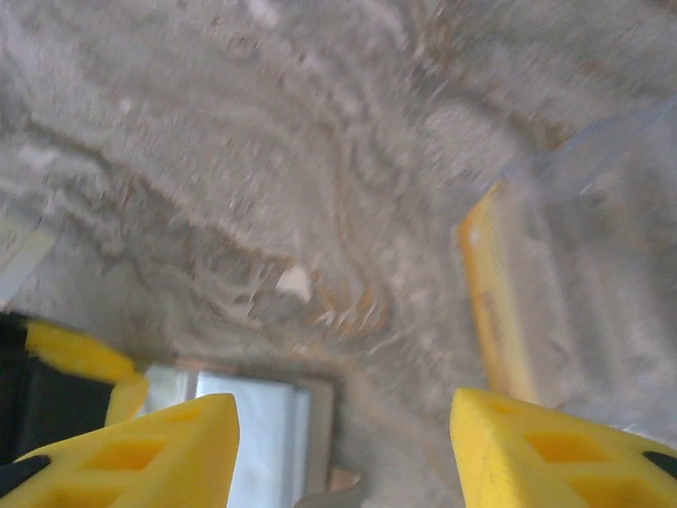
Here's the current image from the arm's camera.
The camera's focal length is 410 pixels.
Can you tell me which is farther away, the surface at (298, 162) or the surface at (200, 451)?

The surface at (298, 162).

I'm trying to figure out if the surface at (261, 56) or the surface at (424, 233) is closer to the camera. Which?

The surface at (424, 233).

Which is closer to where the photo was taken from, the surface at (162, 258) or the surface at (589, 105)?

The surface at (589, 105).

distance the surface at (200, 451) and the surface at (424, 233)
No need to be exact. Write numbers in words.

One hundred sixty-seven millimetres.

i need the depth for the surface at (517, 375)
No need to be exact. Write numbers in words.

One hundred fifty-seven millimetres.

Tell me the distance between the surface at (261, 56) and the surface at (162, 258). No need to be exact. Write numbers in words.

One hundred forty-three millimetres.

